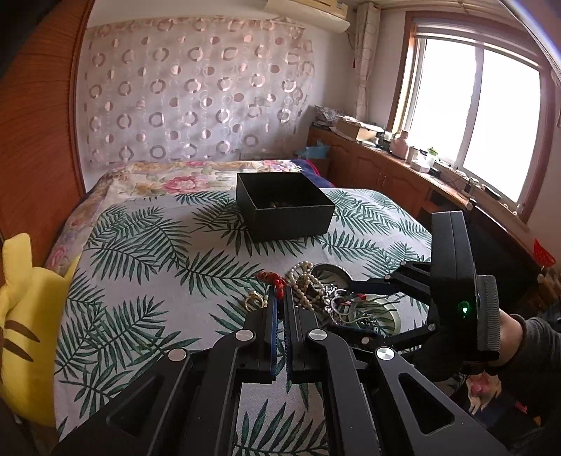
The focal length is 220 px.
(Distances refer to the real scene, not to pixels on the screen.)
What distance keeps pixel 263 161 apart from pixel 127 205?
1.242m

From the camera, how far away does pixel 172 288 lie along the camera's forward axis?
22.1 cm

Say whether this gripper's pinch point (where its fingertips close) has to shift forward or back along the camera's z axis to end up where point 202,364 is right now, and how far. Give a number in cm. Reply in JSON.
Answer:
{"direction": "back", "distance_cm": 6.4}

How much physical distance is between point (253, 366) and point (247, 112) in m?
2.192

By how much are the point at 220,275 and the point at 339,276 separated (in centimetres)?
15.4

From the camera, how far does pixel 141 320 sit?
0.179 metres

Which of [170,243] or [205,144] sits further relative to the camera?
[205,144]

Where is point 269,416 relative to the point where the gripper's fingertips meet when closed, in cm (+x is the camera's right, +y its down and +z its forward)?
(-0.9, 11.3, 0.2)

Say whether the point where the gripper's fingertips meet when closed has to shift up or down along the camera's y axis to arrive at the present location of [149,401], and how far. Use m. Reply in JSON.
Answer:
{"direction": "down", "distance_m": 0.017}

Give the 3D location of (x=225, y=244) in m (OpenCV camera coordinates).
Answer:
(-0.077, 0.008, 0.296)

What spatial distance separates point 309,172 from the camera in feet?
4.744

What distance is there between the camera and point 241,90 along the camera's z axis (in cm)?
166.2

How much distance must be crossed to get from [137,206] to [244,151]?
6.317 feet

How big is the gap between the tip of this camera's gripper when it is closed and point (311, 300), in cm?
11.8

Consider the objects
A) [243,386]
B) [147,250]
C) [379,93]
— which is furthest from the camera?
[379,93]

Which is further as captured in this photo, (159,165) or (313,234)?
(159,165)

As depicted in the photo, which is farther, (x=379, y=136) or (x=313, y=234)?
(x=379, y=136)

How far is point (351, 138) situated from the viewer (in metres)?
1.696

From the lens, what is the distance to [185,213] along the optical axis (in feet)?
1.119

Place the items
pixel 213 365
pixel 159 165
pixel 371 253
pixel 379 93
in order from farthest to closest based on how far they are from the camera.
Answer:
pixel 379 93 → pixel 159 165 → pixel 371 253 → pixel 213 365

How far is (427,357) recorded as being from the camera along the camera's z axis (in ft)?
0.381

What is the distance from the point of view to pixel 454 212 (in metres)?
0.124

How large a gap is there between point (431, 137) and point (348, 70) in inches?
48.12

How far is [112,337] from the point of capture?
0.499ft

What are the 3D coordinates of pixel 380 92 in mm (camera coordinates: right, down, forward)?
(1015, -1478, 1647)

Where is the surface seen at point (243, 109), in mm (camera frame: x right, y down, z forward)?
(-358, -1241, 1787)

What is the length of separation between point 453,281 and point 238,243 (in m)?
0.265
